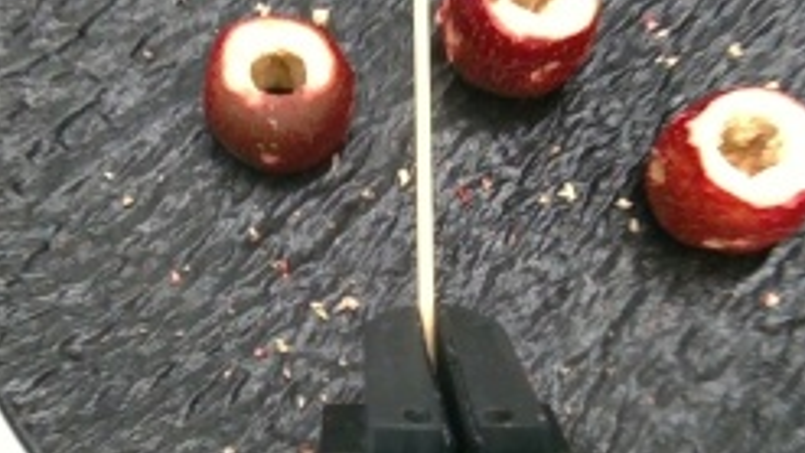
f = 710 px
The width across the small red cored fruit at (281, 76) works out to 2.9 cm.
